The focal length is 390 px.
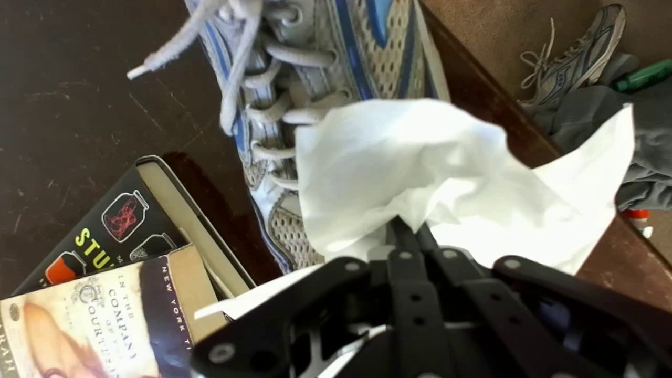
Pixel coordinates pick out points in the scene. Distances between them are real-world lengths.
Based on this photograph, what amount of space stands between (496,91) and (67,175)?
1.052 feet

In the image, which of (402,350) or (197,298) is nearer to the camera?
(402,350)

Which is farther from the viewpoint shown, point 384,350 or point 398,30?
point 398,30

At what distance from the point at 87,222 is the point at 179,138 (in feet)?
0.303

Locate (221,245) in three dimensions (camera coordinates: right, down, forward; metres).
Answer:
(-0.079, 0.036, 0.257)

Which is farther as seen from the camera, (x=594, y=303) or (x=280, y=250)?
(x=280, y=250)

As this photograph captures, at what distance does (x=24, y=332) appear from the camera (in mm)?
276

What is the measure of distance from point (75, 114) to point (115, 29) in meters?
0.077

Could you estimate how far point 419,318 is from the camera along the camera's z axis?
0.089 metres

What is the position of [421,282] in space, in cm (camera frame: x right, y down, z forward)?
(2.2, 2.4, 10.4)

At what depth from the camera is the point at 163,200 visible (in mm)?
249

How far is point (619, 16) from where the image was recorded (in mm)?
711

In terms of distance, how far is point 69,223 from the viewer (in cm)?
32.2

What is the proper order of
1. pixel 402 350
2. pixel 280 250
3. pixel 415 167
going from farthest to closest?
pixel 280 250 > pixel 415 167 > pixel 402 350

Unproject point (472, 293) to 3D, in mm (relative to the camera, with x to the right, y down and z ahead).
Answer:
(35, 26, 100)

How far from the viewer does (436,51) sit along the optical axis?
0.187m

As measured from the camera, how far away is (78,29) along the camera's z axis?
27.2 cm

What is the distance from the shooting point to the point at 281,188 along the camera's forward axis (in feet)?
0.575

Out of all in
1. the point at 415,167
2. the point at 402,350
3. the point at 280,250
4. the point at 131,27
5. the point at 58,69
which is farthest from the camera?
the point at 58,69

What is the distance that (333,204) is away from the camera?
16.1 cm

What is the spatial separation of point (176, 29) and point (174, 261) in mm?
145

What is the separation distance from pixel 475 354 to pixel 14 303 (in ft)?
1.086

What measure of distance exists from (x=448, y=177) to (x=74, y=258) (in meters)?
0.278
